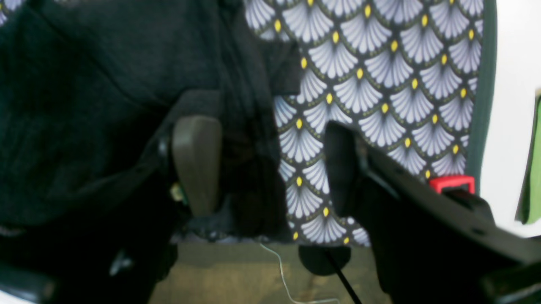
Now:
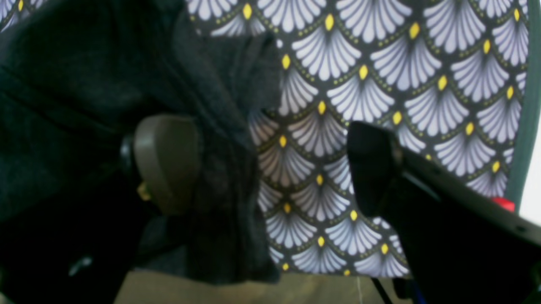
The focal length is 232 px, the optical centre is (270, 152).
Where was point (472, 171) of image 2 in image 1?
[438, 152]
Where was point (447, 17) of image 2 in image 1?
[416, 37]
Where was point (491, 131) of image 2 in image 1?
[450, 121]
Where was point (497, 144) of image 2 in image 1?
[455, 132]
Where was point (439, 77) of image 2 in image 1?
[412, 79]
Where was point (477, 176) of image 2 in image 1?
[442, 156]
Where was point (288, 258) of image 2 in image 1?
[298, 227]
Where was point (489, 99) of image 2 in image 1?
[447, 97]
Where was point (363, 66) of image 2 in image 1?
[359, 69]
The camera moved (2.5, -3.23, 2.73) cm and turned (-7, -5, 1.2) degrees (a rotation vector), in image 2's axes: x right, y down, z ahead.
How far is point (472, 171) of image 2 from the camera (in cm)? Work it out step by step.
Match in image 1: (438, 152)
Lens distortion: small
Without the rotation = (438, 152) rotated by (7, 5, -1.2) degrees = (472, 118)
Parallax in y = 118 - 171 = -53 px
Pixels from centre = 118 - 152 = -34 px
Depth = (focal length · move down - pixels from centre · move ahead) / parallax = (232 · (-3.23) - (-34) · 2.73) / (-53) = (-749.36 - (-92.82)) / (-53) = -656.54 / (-53) = 12.4 cm
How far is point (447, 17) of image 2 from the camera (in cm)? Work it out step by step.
Match in image 1: (416, 37)
Lens distortion: small
Without the rotation = (416, 37) rotated by (7, 5, -1.2) degrees = (456, -14)
Parallax in y = -14 - 17 = -31 px
Pixels from centre = -14 - 152 = -166 px
Depth = (focal length · move down - pixels from centre · move ahead) / parallax = (232 · (-3.23) - (-166) · 2.73) / (-31) = (-749.36 - (-453.18)) / (-31) = -296.18 / (-31) = 9.6 cm
